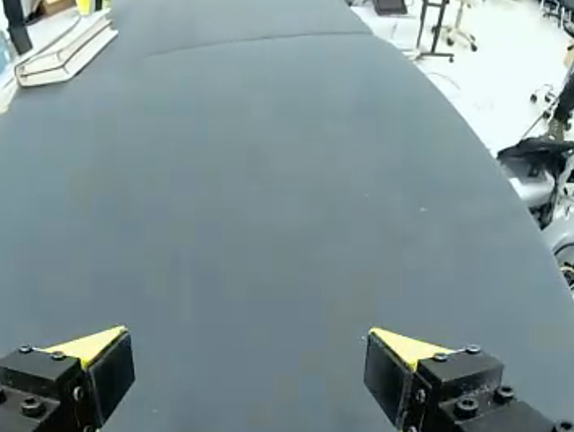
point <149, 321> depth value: 238mm
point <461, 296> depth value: 255mm
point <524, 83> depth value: 2104mm
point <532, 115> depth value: 1836mm
